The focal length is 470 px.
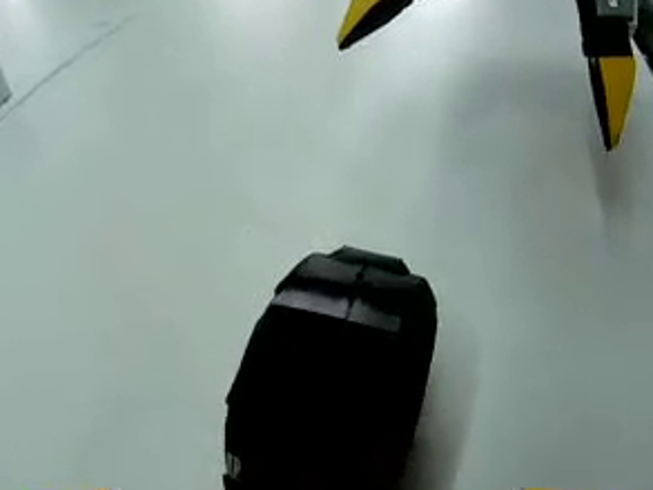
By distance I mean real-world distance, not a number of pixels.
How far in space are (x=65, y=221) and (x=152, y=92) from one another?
14.6 centimetres

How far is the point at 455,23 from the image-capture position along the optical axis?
43.1 cm

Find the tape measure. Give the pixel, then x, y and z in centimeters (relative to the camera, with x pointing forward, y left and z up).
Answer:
(333, 390), at (9.8, -0.1, -3.1)

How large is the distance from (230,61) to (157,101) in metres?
0.077

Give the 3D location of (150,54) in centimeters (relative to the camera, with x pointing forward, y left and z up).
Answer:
(40.4, 16.7, 18.4)

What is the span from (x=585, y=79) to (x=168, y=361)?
0.402m

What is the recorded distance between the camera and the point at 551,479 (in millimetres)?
152

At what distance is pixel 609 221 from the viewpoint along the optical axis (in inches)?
9.60

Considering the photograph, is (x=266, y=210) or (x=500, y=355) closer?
(x=500, y=355)

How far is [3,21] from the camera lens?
1.983 ft

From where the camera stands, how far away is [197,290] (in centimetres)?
22.0

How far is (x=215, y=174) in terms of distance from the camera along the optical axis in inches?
10.85

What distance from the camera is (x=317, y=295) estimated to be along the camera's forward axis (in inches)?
4.37

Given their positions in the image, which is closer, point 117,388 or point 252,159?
point 117,388

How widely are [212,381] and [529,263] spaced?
16.3 cm

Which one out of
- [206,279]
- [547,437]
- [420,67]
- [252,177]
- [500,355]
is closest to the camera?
[547,437]

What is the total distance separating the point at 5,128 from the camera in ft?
1.128

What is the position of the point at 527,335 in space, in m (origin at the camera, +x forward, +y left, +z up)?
(0.197, -0.091, -0.040)
